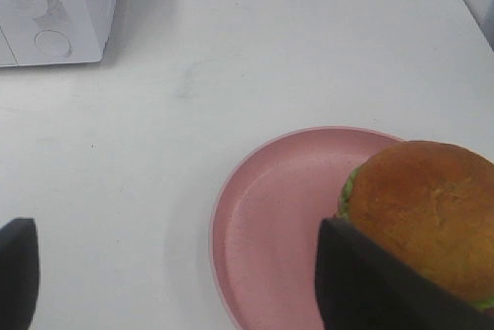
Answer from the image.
Projected onto the approach axis, the distance from the fingertips to the burger at pixel (426,212) comes to 149 millimeters.
Measured from the camera, the pink plate at pixel (277,232) is 391 millimeters away.
Aligning the TCP with the burger at pixel (426,212) requires a shift to the right.
For alignment with the pink plate at pixel (277,232), the direction of travel is right.
